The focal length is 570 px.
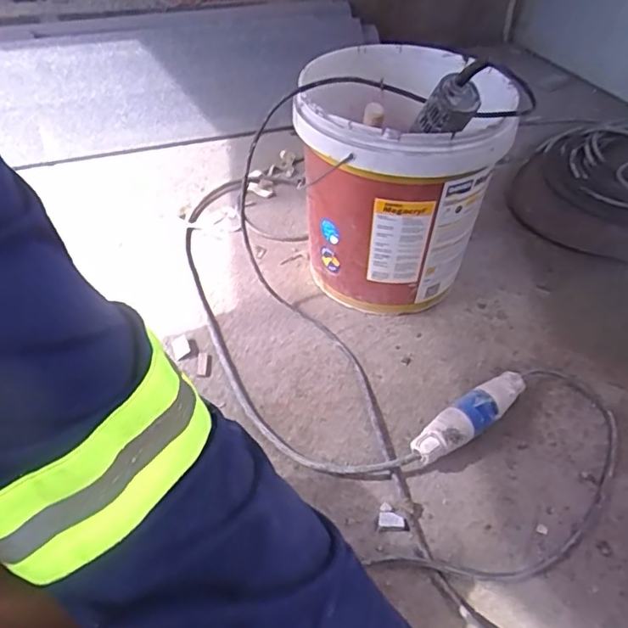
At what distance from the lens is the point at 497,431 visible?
754 millimetres

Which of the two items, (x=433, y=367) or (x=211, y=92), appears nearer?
(x=433, y=367)

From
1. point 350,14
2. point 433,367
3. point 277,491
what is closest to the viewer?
point 277,491

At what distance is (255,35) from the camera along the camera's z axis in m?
1.330

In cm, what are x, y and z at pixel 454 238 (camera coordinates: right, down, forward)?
(20.5, -10.9, 82.6)

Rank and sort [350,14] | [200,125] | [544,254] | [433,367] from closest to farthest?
[433,367], [544,254], [200,125], [350,14]

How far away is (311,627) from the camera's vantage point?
0.235 meters

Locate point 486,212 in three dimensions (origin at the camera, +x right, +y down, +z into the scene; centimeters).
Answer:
(32.8, -19.3, 107.7)

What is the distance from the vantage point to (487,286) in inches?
38.27

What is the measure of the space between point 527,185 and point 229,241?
62.7cm

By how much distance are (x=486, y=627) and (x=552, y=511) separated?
169 mm

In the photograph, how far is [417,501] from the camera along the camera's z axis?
679 millimetres

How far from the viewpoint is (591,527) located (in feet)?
2.160

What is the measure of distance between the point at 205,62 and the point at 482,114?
808mm

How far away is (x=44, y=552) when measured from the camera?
0.202 meters

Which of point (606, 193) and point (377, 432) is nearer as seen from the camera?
point (377, 432)

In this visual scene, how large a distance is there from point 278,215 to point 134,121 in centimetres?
42.1

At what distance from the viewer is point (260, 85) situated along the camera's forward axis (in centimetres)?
130.6

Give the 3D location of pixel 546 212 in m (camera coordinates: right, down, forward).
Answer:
(0.448, -0.196, 1.095)

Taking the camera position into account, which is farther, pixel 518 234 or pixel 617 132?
pixel 617 132

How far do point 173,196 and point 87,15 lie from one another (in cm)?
60.0

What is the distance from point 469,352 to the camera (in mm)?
855

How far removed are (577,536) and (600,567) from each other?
3.7 centimetres
